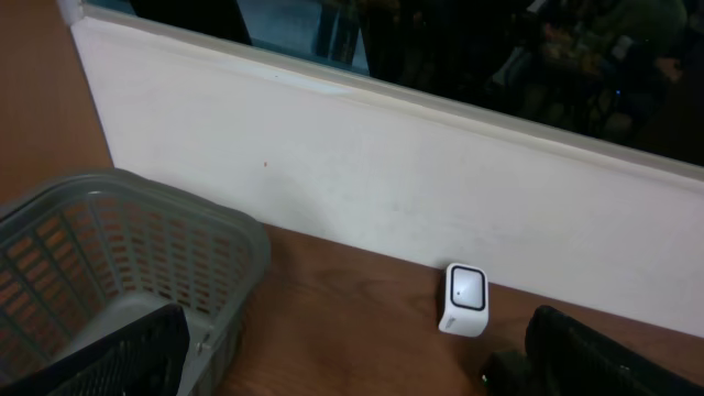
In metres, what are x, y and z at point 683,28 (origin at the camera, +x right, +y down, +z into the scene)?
(0.470, -0.242, 0.506)

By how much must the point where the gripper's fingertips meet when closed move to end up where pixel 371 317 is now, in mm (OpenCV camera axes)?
(35, 203, 613)

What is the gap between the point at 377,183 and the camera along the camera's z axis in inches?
27.76

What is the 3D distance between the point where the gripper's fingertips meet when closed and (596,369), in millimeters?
55

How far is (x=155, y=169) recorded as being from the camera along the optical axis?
30.82 inches

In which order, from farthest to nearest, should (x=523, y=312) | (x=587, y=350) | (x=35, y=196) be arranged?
(x=523, y=312)
(x=35, y=196)
(x=587, y=350)

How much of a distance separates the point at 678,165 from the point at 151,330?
801 millimetres

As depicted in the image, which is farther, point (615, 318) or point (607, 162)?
point (615, 318)

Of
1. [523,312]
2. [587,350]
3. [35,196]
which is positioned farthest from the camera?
[523,312]

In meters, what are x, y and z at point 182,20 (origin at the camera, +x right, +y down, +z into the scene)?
(-0.296, -0.306, 0.611)

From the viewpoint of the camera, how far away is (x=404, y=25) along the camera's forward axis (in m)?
0.564

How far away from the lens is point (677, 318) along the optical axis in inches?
31.92

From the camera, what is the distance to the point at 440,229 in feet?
2.469

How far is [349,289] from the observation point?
746 millimetres

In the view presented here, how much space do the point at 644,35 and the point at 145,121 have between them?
86.1cm

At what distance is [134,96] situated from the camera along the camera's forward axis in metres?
0.669

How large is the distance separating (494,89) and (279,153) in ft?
1.334

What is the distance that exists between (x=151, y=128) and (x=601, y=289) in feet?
3.343

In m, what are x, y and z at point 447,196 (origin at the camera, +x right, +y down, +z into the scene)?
(0.181, -0.003, 0.695)

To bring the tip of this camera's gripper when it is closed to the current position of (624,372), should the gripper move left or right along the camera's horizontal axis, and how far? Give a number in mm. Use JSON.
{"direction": "right", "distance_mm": 49}

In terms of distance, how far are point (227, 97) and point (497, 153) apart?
1.604 ft

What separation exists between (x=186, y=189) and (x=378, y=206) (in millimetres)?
436

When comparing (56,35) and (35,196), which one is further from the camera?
(56,35)

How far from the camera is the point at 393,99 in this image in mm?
594

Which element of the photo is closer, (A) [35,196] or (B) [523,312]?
(A) [35,196]

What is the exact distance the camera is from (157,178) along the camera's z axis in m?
0.796

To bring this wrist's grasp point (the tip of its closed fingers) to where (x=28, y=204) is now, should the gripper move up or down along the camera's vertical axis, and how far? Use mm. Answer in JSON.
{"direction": "up", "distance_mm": 26}
